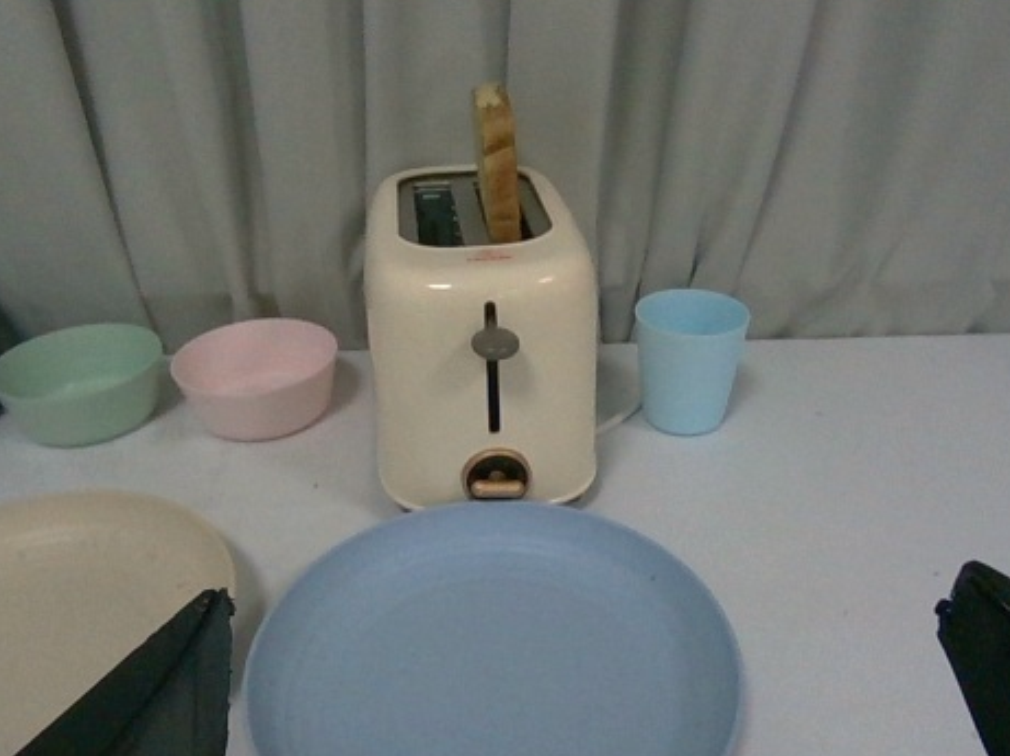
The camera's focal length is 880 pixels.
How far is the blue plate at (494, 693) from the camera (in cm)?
39.1
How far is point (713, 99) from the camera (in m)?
0.602
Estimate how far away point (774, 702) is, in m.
0.408
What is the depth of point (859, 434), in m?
0.603
